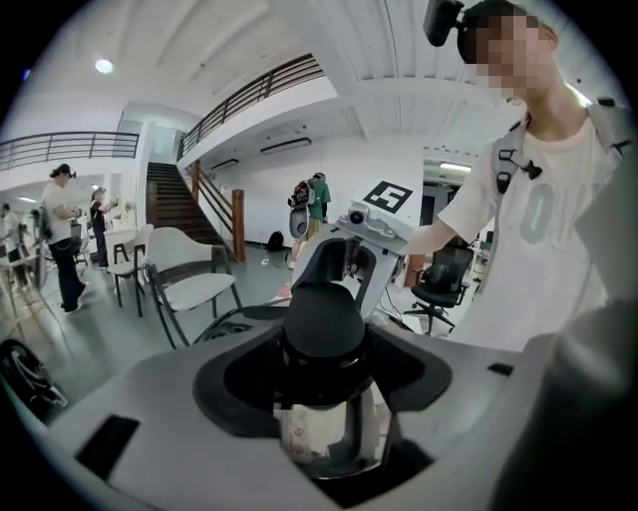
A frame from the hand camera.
- camera depth of point (280, 239) (metres): 3.5
- distance from camera to point (361, 126) (metres): 1.9
- farther from viewpoint point (340, 297) vs point (276, 127): point (276, 127)
- estimated 3D distance, point (361, 126) to point (454, 333) (metres): 3.1
- nearest to cam (point (454, 333)|point (288, 148)): point (454, 333)
- distance from camera to point (268, 196) (metres): 3.5
- straight-line distance point (268, 196) to point (340, 297) (metres): 3.9
- estimated 3D distance, point (288, 148) to point (276, 127) (metres): 0.5
